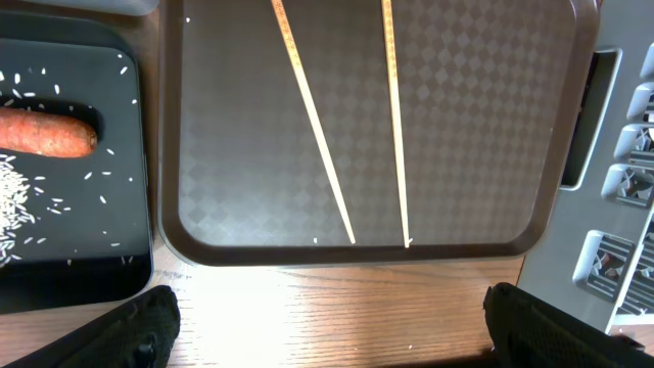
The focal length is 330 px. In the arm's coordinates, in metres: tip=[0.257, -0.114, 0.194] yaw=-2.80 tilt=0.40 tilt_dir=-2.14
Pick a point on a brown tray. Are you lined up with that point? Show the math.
Brown tray: pixel (494, 55)
Where the gripper would land: (253, 175)
Offset right in the image: about 0.239 m
Offset up in the image: about 0.109 m
Image right, in the arm's axes = (cos(yaw), sin(yaw)) = (cos(-2.80), sin(-2.80)) = (-0.942, -0.335)
Image up, in the arm's axes = (-sin(yaw), cos(yaw)) = (0.335, -0.942)
Move = offset right * image right + offset up * image up = 0.239 * (-0.942, -0.335) + 0.109 * (0.335, -0.942) = (-0.189, -0.183) m
Goal = tip + move = (0.257, -0.114) + (-0.189, -0.183) = (0.068, -0.297) m
Length of the move = sqrt((-0.189)^2 + (-0.183)^2) = 0.263 m
Lined up (within 0.02 m)? 0.263 >= 0.02, so no
